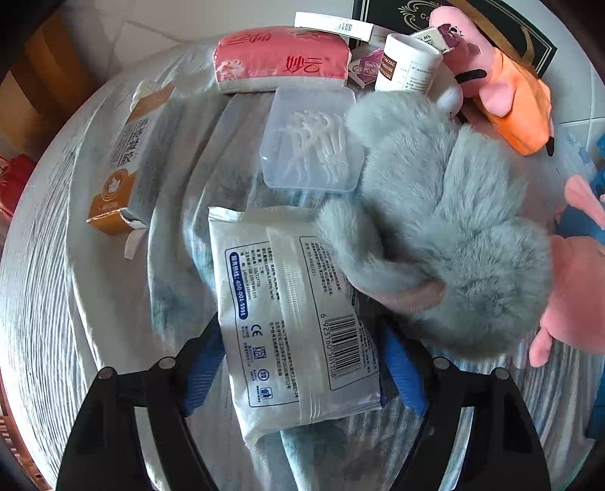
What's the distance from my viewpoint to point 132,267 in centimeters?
~11.3cm
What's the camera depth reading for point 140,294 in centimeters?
~10.7cm
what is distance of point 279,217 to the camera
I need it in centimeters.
~10.6cm
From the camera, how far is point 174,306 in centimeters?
~10.8cm
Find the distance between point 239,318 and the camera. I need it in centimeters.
~9.2cm
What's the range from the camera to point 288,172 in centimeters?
~14.1cm
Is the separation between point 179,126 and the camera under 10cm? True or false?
False
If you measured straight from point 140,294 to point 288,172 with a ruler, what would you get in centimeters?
~11.6cm
